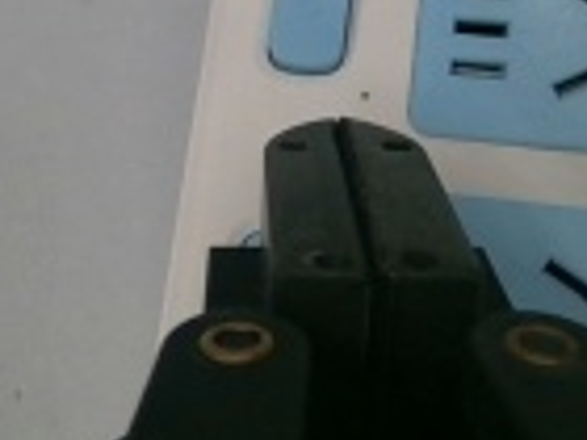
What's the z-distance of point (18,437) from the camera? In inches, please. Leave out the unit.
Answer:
6.2
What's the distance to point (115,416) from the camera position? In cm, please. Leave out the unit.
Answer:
15.6
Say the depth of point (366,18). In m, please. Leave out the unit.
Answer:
0.134
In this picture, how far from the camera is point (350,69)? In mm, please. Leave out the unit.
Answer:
133
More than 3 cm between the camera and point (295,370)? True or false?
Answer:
true
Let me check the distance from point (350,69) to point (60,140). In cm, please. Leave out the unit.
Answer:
6.1
